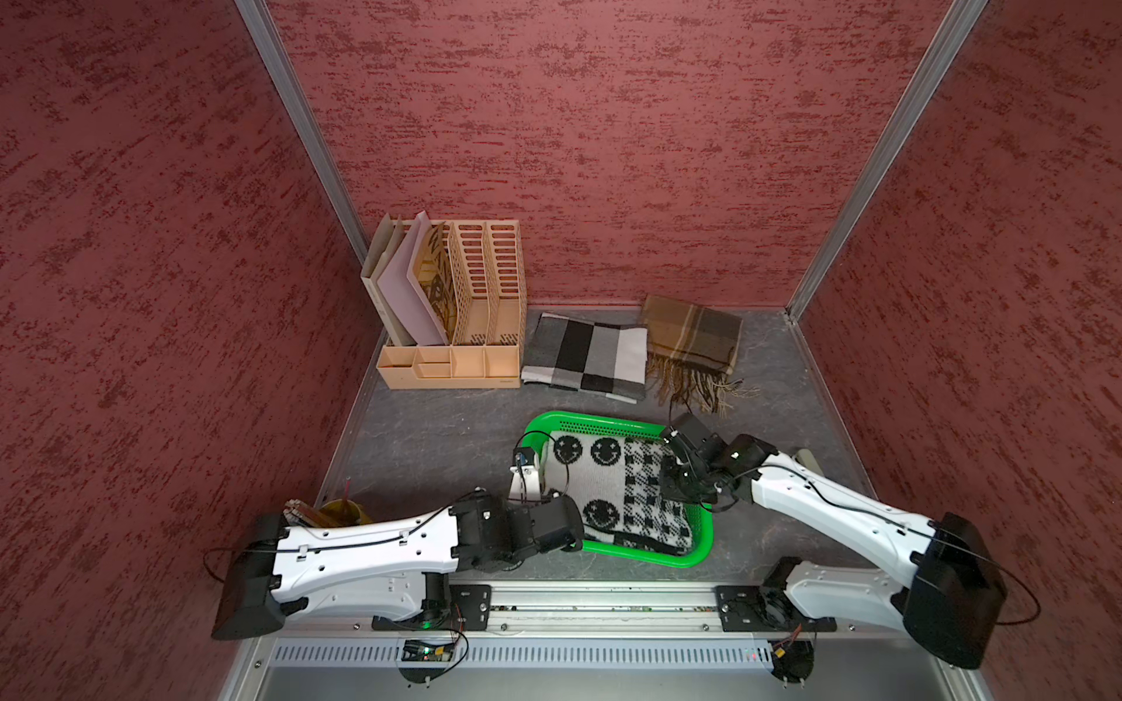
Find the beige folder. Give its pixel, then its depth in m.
(397, 335), 0.993 m
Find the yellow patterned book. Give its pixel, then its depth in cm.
(433, 276), 101.1 cm
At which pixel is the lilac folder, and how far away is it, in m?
(413, 314), 1.004 m
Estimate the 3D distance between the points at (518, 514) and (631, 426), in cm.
38.6
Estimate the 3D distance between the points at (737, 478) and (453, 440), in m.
0.642
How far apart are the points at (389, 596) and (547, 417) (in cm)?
41.6
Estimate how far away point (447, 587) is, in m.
0.676
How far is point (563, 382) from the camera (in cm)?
103.8
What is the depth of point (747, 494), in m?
0.565
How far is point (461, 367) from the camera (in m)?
1.050
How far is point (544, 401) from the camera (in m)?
1.035
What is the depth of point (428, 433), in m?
0.976
